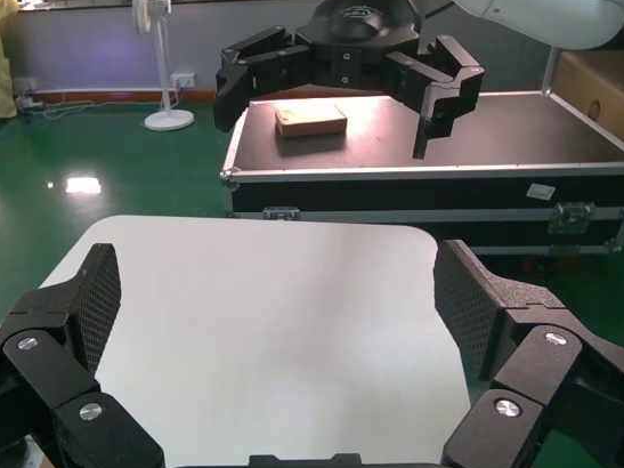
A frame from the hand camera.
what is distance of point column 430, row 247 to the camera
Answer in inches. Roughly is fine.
Somewhere near 31 inches.

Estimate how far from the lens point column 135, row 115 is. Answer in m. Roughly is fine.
The depth is 3.47 metres.

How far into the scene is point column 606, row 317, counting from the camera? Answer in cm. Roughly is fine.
Point column 606, row 317 sits about 182 centimetres away.

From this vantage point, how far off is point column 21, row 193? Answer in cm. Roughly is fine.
Estimated at 252 centimetres.

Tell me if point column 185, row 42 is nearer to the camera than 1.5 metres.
no

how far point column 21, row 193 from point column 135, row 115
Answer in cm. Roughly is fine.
118 centimetres

